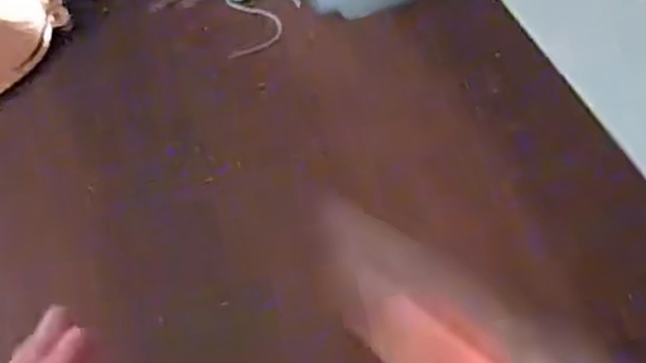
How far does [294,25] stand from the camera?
0.510 meters

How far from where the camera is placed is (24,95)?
1.565 feet

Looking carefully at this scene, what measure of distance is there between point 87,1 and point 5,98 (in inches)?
3.40

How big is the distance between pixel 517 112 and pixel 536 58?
0.168 feet

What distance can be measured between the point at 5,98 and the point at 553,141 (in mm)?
320

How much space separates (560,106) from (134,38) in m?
0.264

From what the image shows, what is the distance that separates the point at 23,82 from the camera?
48.0 cm

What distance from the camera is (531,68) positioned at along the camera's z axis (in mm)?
492

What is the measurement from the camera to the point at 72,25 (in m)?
0.501

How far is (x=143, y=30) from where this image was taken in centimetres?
50.8

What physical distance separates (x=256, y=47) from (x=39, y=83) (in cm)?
13.6

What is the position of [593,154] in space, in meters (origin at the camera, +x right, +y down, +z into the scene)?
(0.149, -0.016, 0.454)

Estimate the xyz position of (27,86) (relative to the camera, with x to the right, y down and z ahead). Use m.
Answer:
(-0.181, -0.059, 0.480)

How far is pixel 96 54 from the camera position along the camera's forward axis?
49.7 centimetres

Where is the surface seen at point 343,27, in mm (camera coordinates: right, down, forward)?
(13, -99, 507)

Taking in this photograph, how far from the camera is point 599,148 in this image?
457 millimetres

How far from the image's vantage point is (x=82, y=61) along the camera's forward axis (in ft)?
1.618
